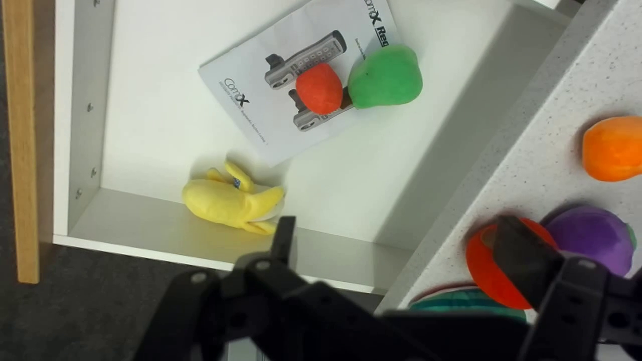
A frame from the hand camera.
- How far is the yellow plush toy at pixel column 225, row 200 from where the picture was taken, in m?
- Relative to the camera, the yellow plush toy at pixel column 225, row 200 sits at a depth of 0.427 m.
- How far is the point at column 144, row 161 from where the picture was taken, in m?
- Relative to the camera, the point at column 144, row 161 sits at a depth of 0.435 m.
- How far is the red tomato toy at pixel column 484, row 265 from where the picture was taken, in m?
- Relative to the camera, the red tomato toy at pixel column 484, row 265 sits at a depth of 0.345 m.
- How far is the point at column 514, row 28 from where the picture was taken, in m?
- Relative to the camera, the point at column 514, row 28 sits at a depth of 0.405 m.
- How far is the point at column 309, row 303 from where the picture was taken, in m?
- Relative to the camera, the point at column 309, row 303 sits at a depth of 0.090 m.
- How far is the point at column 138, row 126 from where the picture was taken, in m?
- Relative to the camera, the point at column 138, row 126 sits at a depth of 0.412 m.
